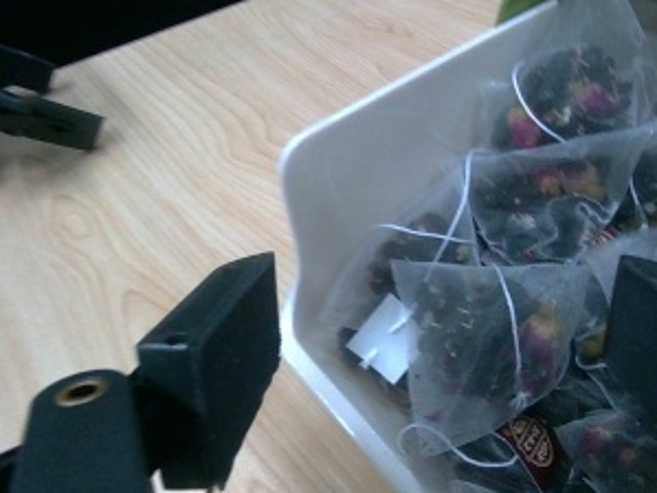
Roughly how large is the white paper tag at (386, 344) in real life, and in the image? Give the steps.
Real span: about 1.9 cm
Opposite edges: (369, 365), (410, 316)
Apparent span = sqrt((410 - 369)^2 + (365 - 316)^2) = 64 px
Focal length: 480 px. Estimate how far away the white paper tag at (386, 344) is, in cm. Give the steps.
Depth = focal length * real span / apparent span = 480 * 1.9 / 64 = 14.2 cm
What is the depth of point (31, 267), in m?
0.246
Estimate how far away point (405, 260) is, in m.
0.144
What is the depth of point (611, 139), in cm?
13.4
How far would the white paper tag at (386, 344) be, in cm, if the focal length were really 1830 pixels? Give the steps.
Depth = focal length * real span / apparent span = 1830 * 1.9 / 64 = 54.3 cm
